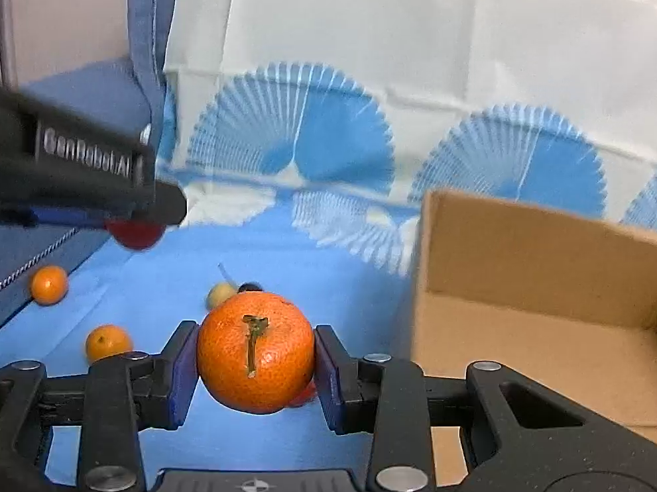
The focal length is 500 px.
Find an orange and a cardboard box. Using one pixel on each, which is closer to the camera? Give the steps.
Orange: pixel (256, 341), depth ≈ 11.9 cm
Cardboard box: pixel (624, 320), depth ≈ 37.3 cm
Compare the depths: 11.9 < 37.3
Closer: orange
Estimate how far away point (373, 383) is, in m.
0.097
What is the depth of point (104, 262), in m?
0.530
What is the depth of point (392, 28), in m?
0.572
